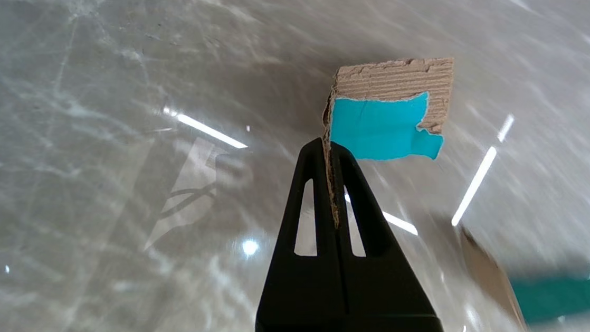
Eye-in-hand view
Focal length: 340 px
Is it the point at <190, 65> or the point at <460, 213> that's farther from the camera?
point at <460, 213>
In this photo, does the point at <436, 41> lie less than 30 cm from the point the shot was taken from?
yes
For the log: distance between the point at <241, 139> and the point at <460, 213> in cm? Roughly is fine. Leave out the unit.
13
